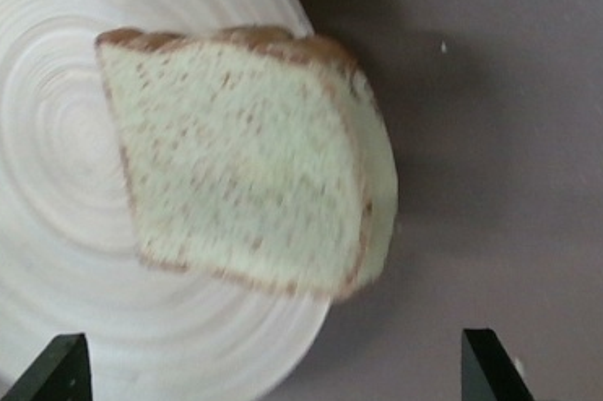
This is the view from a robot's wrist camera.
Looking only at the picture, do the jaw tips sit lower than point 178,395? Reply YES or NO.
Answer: NO
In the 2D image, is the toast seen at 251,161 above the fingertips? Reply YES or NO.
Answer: YES
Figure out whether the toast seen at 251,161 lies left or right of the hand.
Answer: Left
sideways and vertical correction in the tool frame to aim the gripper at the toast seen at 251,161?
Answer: 1.5 cm left; 2.9 cm up
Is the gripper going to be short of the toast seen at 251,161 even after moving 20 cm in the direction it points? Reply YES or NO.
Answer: NO
